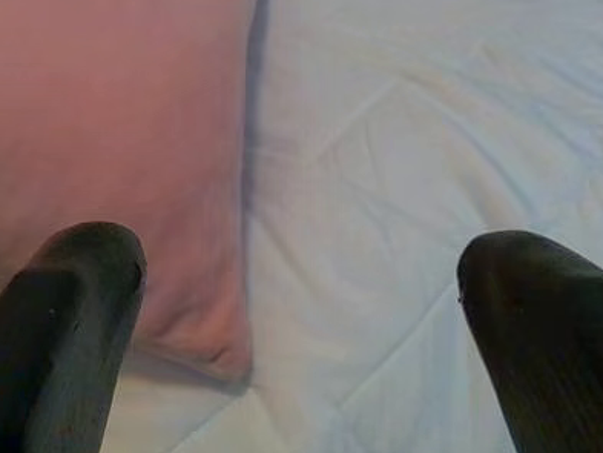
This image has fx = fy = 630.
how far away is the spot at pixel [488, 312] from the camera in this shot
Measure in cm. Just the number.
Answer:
9.7
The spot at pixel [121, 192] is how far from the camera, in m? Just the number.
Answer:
0.225
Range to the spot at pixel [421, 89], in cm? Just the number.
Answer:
38.5
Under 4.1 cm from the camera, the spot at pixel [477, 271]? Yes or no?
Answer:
No
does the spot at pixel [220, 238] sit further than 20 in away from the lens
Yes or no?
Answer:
No
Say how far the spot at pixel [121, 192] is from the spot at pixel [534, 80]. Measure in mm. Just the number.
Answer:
262
